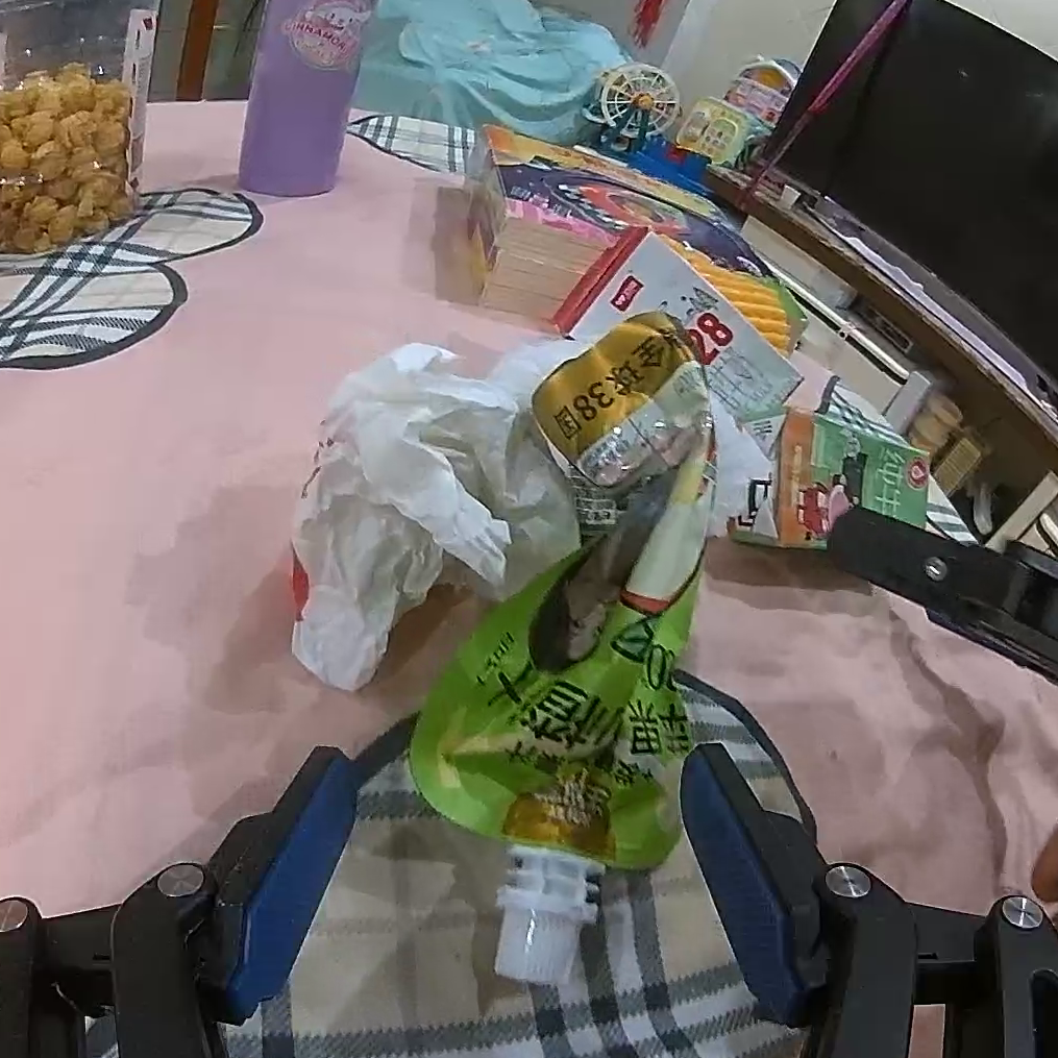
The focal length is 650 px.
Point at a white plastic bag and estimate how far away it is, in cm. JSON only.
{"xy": [429, 468], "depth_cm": 10.5}
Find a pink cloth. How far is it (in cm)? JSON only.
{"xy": [1, 614], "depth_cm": 11.6}
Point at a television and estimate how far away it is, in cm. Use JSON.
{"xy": [974, 172], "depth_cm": 91.5}
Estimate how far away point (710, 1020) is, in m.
0.112
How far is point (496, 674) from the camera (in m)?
0.117
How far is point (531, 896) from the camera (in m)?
0.111
